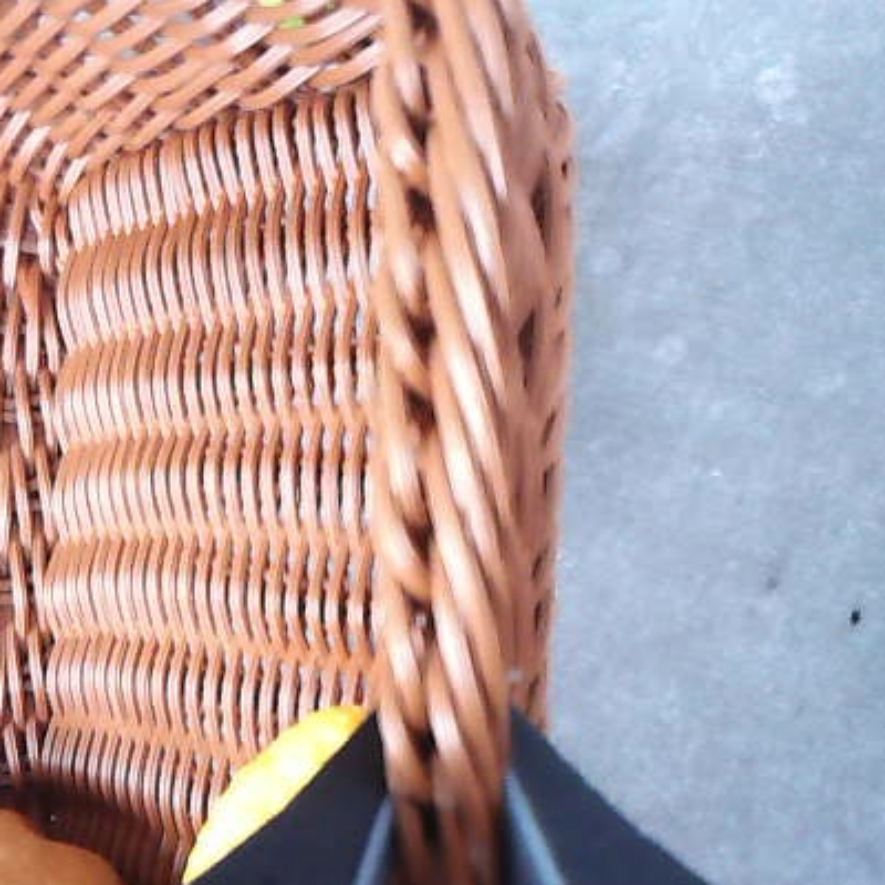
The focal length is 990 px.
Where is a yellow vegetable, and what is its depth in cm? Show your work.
Location: (275, 777)
Endpoints: (186, 865), (344, 707)
Size in the image = sqrt((344 - 186)^2 + (865 - 707)^2) = 223 px
Real size: about 3.8 cm
Distance from the camera = focal length * real size / size in the image = 990 * 3.8 / 223 = 16.9 cm
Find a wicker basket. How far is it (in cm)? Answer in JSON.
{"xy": [153, 308], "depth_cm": 23.1}
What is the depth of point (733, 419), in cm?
31.0
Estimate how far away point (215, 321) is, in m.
0.22
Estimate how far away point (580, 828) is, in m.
0.09
